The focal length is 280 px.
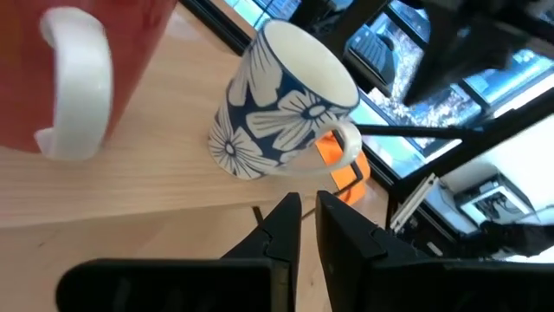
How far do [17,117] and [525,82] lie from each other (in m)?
3.575

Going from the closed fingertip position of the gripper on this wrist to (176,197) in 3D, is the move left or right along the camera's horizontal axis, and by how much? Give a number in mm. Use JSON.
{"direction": "left", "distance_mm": 81}

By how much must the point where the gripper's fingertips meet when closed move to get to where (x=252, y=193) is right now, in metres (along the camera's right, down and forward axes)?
(-0.032, 0.010, 0.122)

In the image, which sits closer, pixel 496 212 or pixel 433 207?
pixel 433 207

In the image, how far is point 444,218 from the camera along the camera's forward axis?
0.709m

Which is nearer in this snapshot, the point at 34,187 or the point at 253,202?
the point at 34,187

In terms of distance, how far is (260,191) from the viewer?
0.238 metres

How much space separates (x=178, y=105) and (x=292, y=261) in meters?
0.212

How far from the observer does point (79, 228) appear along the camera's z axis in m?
0.153

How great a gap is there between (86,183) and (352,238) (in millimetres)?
163

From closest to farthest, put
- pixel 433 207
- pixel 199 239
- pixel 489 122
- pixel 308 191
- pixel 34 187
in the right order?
pixel 34 187, pixel 308 191, pixel 199 239, pixel 489 122, pixel 433 207

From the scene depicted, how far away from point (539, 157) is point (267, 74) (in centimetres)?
363.7

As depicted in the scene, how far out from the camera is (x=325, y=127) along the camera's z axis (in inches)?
7.10

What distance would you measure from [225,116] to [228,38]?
510 millimetres

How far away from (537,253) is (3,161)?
875 mm

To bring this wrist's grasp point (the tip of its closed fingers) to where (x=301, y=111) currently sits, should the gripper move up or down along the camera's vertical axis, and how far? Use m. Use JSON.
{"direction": "up", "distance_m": 0.047}

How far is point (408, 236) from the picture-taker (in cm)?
70.3

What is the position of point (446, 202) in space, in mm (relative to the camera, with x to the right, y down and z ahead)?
(1821, 474, 3037)

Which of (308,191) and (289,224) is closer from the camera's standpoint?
(289,224)

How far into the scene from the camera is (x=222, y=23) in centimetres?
66.3

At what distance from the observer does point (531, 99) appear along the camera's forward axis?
489 millimetres

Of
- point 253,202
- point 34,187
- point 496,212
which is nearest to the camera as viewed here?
point 34,187

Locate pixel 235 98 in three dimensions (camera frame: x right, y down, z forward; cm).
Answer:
(-2.9, -4.1, 18.9)

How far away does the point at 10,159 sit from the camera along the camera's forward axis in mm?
150

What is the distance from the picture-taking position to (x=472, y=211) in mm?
2966

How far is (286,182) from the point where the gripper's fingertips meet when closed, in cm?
15.3

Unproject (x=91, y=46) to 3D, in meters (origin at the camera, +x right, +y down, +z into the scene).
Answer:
(-0.062, -0.037, 0.091)
